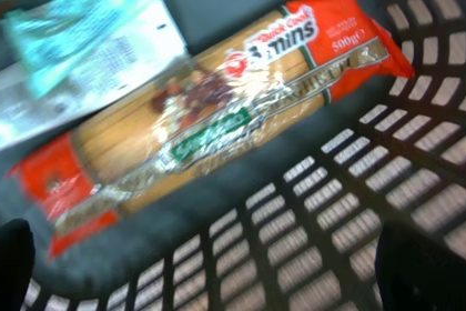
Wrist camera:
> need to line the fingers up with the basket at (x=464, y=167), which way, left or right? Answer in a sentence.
Relative to the gripper, the basket at (x=464, y=167) is on the right.
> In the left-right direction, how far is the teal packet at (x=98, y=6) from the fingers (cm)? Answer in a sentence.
Seen from the wrist camera, the teal packet at (x=98, y=6) is offset from the fingertips by 6.7 centimetres left.
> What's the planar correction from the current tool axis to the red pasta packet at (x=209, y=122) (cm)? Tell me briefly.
The gripper should go 0.8 centimetres right and 5.0 centimetres down.
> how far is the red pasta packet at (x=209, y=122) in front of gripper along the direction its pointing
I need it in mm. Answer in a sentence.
In the gripper's forward direction, the gap from the tips to the red pasta packet at (x=209, y=122) measures 160 millimetres.
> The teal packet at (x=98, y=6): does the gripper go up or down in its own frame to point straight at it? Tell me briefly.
Move the gripper up.
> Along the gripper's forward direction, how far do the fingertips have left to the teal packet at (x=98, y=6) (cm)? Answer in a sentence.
The gripper's remaining advance to be level with the teal packet at (x=98, y=6) is 17.9 centimetres.
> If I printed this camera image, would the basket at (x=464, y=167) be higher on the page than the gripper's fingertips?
Yes.
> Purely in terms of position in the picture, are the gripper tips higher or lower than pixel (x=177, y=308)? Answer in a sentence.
The gripper tips are higher in the picture.
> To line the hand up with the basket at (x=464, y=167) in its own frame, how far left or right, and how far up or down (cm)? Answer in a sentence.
It's 13.0 centimetres right and 2.8 centimetres down in the gripper's frame.
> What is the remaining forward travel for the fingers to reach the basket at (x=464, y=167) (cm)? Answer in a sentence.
Only counting the approach direction, the basket at (x=464, y=167) is forward of the fingertip plane by 7.4 centimetres.
